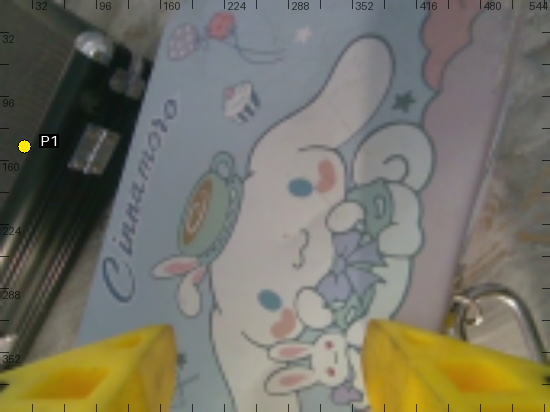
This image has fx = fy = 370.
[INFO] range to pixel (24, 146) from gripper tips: 20.4 centimeters
